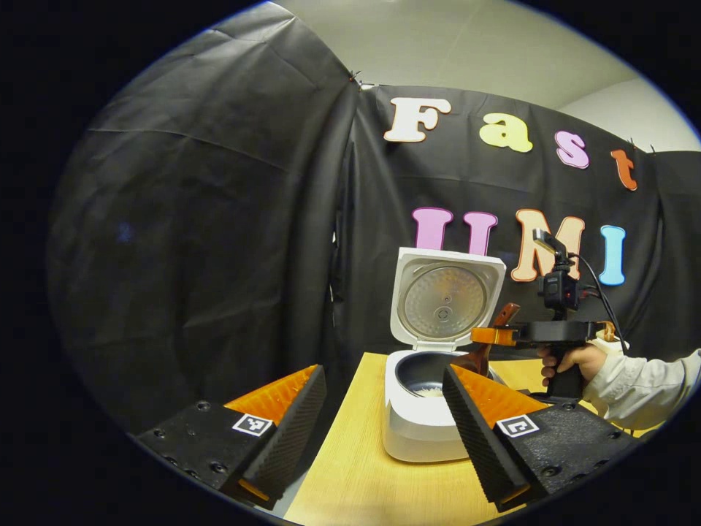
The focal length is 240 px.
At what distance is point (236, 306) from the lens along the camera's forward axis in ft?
1.517

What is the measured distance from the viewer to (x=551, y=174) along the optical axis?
58.9 centimetres

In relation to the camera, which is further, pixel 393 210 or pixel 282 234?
pixel 393 210

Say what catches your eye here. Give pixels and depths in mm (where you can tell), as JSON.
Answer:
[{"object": "rice cooker", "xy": [420, 416], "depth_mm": 236}, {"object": "table", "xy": [365, 467]}]

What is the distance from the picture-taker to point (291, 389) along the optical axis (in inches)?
4.51

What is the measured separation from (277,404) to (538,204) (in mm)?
951

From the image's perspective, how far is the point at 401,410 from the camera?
24.7 centimetres

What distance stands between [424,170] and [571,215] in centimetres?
62.7

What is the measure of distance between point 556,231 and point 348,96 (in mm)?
1071

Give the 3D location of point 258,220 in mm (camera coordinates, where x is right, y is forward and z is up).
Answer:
(-213, 496, 109)

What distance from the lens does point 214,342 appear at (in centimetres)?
39.9

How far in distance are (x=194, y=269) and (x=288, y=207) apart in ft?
1.029

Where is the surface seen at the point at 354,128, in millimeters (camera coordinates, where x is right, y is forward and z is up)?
(-6, 829, 639)

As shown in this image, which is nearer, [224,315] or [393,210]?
[224,315]

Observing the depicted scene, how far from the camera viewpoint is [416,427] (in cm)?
22.3

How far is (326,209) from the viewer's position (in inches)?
29.76

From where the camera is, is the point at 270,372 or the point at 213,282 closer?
the point at 213,282

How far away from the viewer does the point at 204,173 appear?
0.337 m
